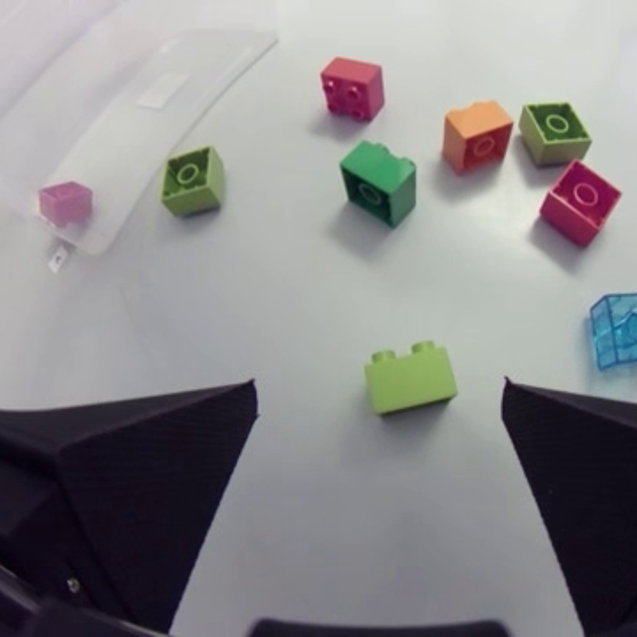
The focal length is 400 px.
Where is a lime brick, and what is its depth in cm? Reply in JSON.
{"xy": [411, 377], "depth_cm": 14.4}
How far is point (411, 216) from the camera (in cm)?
20.4
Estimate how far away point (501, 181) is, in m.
0.209
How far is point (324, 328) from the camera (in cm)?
18.6
